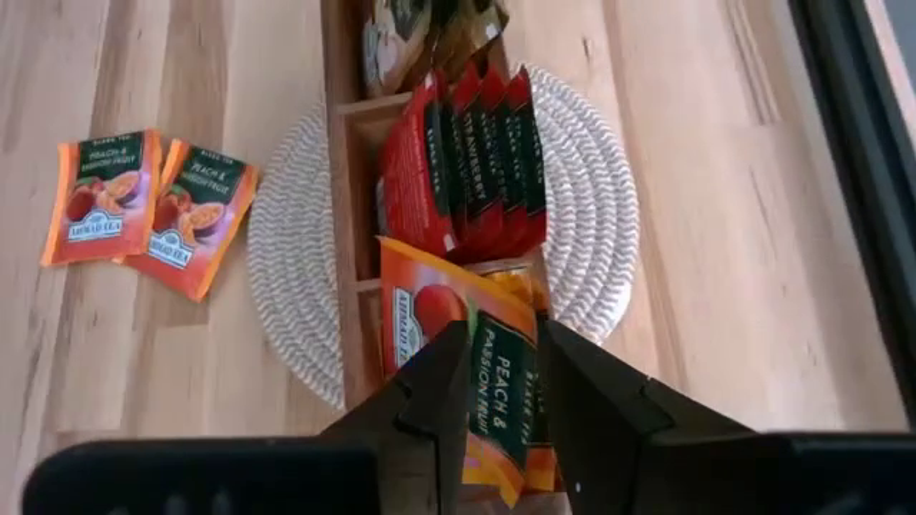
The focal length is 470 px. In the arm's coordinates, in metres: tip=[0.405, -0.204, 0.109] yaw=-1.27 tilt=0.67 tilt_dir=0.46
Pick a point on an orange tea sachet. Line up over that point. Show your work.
Orange tea sachet: at (445, 306)
Spot straight below the gripper: (514, 352)
Error right in the image ≈ -0.022 m
Error up in the image ≈ 0.014 m
Image right, in the arm's axes = (cos(yaw), sin(yaw)) = (cos(-1.27), sin(-1.27)) = (0.296, -0.955)
Image up, in the arm's axes = (-sin(yaw), cos(yaw)) = (0.955, 0.296)
Move = error right × image right + error up × image up = -0.022 × (0.296, -0.955) + 0.014 × (0.955, 0.296) = (0.007, 0.025) m
Goal = tip + move = (0.405, -0.204) + (0.007, 0.025) = (0.412, -0.179) m
Length of the move = √(0.007² + 0.025²) = 0.026 m
Lined up before the move (within 0.02 m)? 0.026 ≥ 0.02, so no
